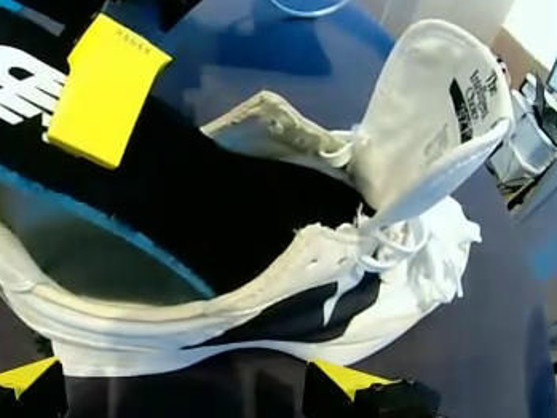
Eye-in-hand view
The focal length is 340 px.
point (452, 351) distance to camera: 22.1 centimeters
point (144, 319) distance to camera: 10.2 centimeters
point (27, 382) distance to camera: 6.4 centimeters
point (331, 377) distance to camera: 9.4 centimeters
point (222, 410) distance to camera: 16.0 centimeters
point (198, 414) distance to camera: 15.5 centimeters
